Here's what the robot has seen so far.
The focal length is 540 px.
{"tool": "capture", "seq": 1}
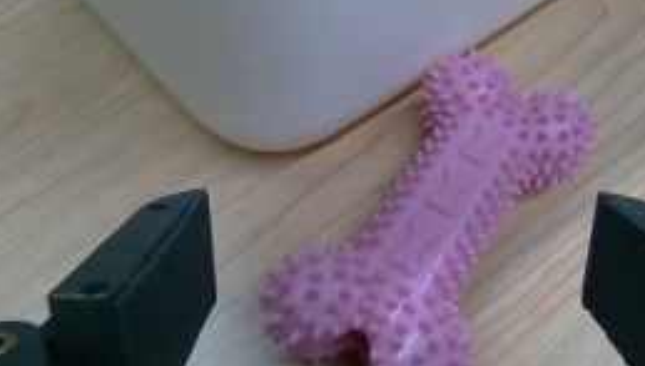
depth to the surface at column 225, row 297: 16.2 cm
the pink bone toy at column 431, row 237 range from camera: 14.1 cm
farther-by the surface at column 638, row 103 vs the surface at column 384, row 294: 7.2 cm
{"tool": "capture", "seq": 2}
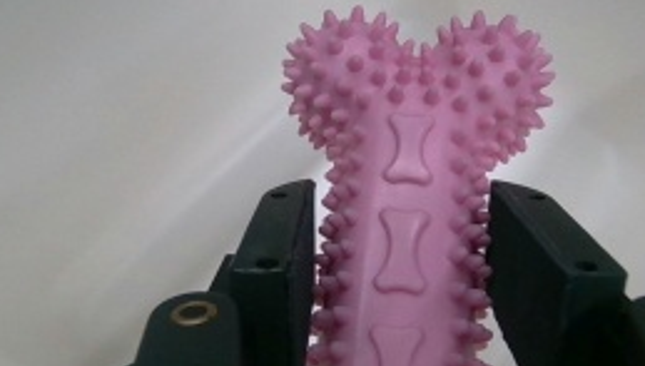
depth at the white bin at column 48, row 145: 17.5 cm
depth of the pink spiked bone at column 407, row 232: 8.3 cm
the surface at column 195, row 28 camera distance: 20.0 cm
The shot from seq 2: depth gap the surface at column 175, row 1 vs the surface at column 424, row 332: 10.9 cm
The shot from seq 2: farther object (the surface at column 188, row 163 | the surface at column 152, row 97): The surface at column 188, row 163
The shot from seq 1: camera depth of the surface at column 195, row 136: 19.6 cm
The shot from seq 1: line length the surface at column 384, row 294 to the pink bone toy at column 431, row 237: 2.1 cm
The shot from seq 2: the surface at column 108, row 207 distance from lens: 21.2 cm
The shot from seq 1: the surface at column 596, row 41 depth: 22.4 cm
